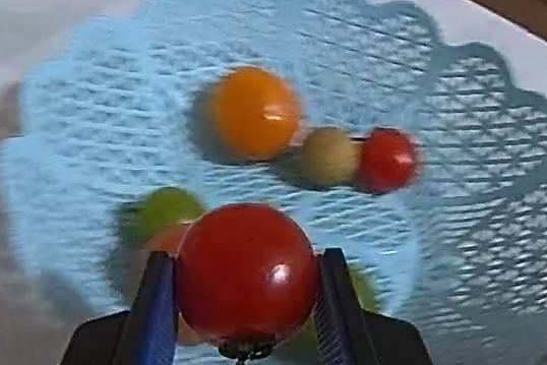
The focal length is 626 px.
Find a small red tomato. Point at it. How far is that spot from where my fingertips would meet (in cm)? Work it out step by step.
Where the fingertips would meet: at (243, 271), depth ≈ 13.1 cm
Small red tomato: at (390, 158), depth ≈ 25.6 cm
Forward = object depth − fingertip depth = 25.6 − 13.1 = 12.5 cm
Right of the fingertips ≈ 6.1 cm
Down from the fingertips ≈ -1.4 cm
Total distance = √(forward² + right² + down²) = √(12.5² + 6.1² + (-1.4)²) = 14.0 cm
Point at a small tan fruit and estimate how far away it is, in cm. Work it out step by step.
Location: (331, 154)
Edge pixels: (318, 187), (336, 127)
Apparent size = √((336 − 318)² + (187 − 127)²) = 63 px
Actual size ≈ 2.6 cm
Distance from the camera = focal length × actual size / apparent size = 626 × 2.6 / 63 = 25.8 cm
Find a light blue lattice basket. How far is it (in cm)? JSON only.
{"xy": [467, 138], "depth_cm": 26.3}
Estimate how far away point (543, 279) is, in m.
0.193
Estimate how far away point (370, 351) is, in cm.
8.6
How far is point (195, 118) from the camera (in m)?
0.277
